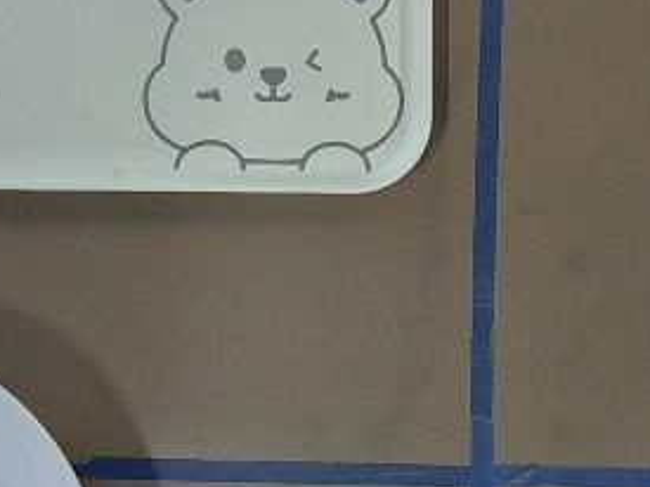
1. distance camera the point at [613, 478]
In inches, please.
Approx. 19.2 inches
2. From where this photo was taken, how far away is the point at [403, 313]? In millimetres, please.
Approx. 498 millimetres
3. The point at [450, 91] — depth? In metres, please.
Approx. 0.498 metres
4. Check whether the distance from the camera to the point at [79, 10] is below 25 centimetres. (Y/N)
N
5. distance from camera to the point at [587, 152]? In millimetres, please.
Approx. 492 millimetres
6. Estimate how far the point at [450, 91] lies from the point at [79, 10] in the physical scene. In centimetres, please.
Approx. 17.2 centimetres
